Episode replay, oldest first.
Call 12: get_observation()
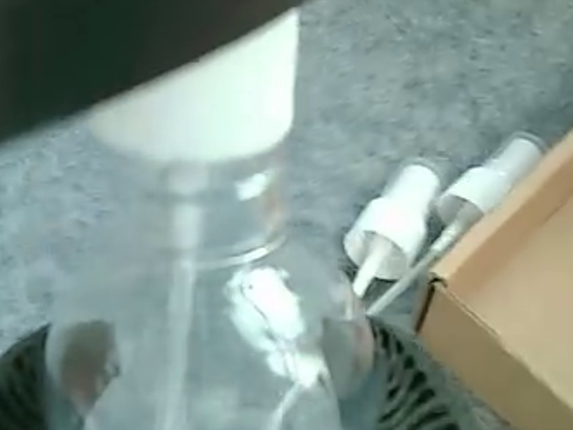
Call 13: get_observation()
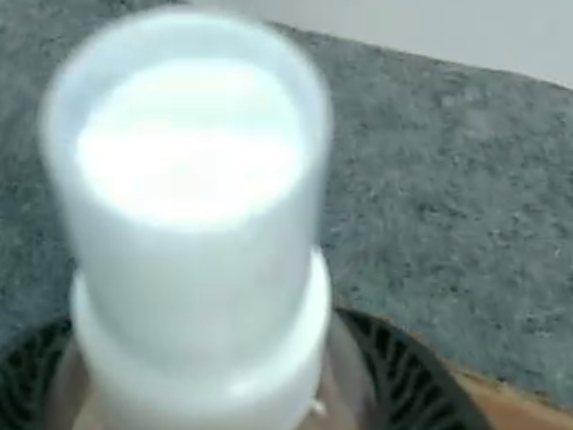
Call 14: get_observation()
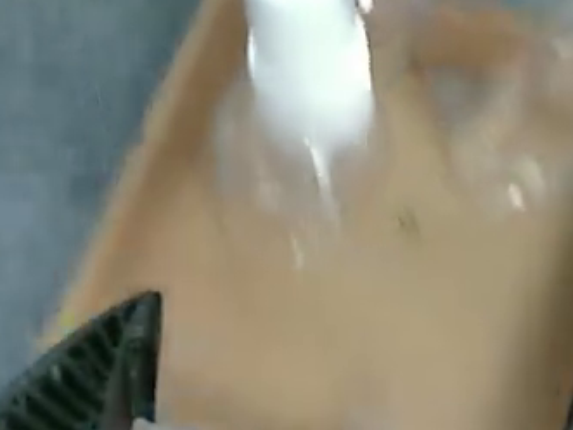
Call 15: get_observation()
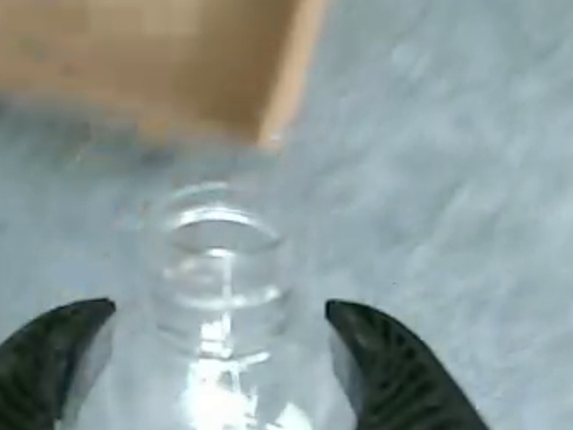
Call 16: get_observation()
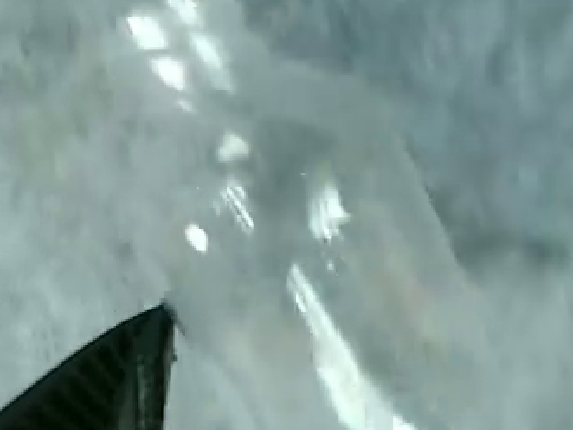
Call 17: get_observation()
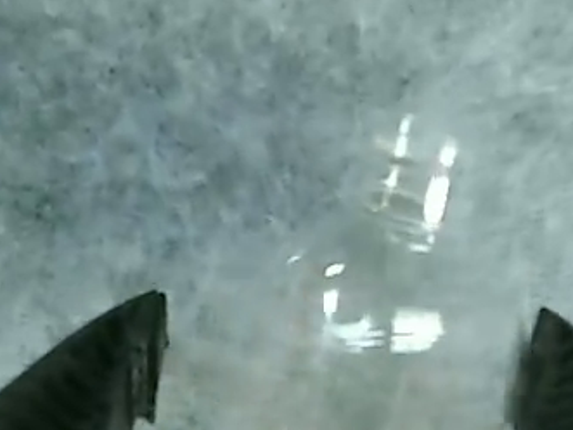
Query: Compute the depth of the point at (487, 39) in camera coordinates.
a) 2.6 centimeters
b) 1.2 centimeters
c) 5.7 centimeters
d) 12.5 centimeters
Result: d
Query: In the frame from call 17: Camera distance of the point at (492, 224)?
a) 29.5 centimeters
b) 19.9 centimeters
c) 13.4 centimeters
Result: c
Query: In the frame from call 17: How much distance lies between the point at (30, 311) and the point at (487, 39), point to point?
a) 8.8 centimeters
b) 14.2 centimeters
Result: a
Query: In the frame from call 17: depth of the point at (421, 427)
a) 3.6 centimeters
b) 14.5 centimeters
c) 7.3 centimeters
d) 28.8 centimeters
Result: b
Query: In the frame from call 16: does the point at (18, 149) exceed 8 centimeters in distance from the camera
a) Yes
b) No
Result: a
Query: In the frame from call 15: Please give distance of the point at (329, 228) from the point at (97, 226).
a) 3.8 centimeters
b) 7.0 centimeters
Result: b
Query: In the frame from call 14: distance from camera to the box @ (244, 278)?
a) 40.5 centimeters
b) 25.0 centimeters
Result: b
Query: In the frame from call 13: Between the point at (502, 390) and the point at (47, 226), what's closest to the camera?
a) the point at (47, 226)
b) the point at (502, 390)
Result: b
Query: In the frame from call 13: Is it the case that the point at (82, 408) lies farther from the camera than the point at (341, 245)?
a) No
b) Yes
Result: a
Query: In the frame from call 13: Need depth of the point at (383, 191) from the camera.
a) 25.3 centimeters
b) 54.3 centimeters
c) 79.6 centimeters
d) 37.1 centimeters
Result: a
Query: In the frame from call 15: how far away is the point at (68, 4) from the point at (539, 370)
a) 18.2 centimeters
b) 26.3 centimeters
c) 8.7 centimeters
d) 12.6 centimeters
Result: a
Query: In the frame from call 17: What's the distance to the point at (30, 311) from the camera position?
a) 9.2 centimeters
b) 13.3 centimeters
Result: b
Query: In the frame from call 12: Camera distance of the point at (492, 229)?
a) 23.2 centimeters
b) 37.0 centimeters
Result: a
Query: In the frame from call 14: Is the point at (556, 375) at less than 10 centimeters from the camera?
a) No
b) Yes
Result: a
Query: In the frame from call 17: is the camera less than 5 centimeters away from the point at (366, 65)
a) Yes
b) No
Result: b
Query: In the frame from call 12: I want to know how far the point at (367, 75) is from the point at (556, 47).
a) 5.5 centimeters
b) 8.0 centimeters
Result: b
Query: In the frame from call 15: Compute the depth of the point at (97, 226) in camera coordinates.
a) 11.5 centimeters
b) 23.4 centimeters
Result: b
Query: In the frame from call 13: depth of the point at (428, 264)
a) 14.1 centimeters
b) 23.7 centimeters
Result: b
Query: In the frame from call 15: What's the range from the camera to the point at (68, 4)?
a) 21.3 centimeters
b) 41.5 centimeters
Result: a
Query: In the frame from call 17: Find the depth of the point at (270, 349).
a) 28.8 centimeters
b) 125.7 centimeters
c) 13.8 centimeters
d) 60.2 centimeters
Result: c
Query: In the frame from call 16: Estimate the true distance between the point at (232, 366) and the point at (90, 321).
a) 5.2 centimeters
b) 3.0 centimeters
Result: b
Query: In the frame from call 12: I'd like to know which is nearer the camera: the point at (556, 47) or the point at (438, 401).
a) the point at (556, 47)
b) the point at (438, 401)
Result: b
